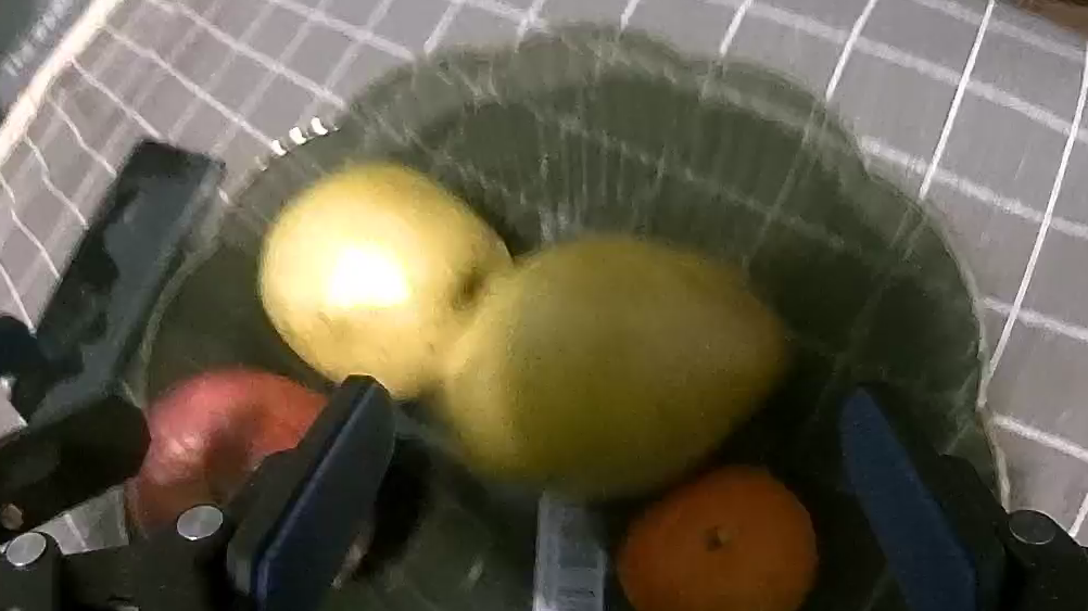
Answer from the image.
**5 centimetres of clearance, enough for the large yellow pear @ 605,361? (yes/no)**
No

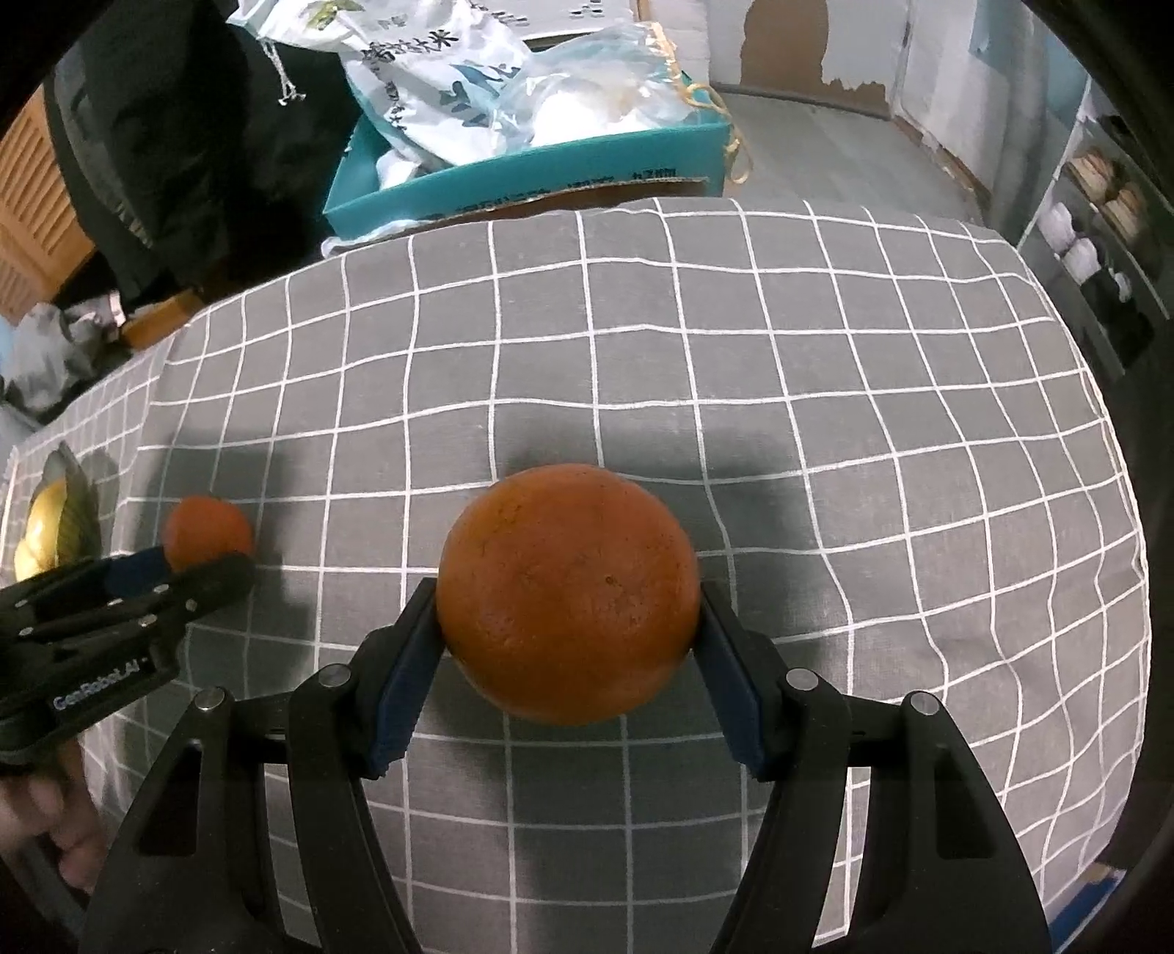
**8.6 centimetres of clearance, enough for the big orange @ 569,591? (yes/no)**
Yes

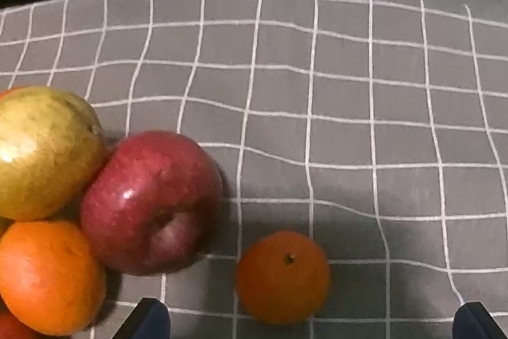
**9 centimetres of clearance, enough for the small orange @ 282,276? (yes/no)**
Yes

